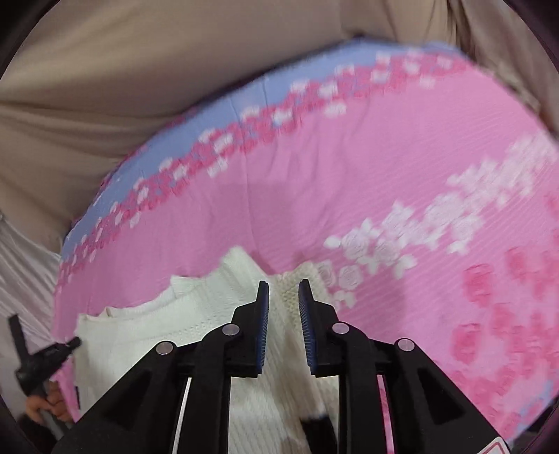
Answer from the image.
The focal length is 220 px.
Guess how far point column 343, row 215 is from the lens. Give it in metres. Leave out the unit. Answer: 0.203
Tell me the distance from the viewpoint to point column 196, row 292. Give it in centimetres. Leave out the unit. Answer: 20.9
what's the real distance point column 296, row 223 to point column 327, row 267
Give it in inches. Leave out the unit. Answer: 2.2
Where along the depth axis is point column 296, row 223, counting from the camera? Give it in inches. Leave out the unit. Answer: 8.6
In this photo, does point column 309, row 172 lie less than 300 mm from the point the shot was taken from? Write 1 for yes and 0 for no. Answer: 1
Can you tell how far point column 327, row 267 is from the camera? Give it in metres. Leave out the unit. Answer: 0.187
